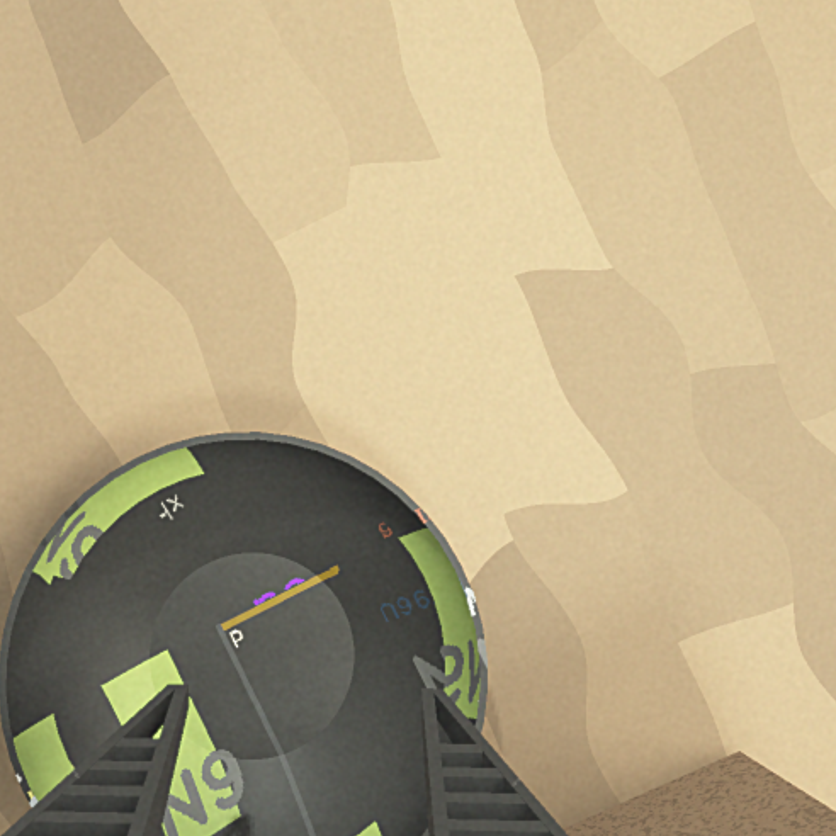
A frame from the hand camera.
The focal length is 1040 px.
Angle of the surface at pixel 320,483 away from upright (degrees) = 43
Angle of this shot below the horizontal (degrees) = 83
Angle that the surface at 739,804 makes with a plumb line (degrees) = 0
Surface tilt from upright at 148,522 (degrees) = 50
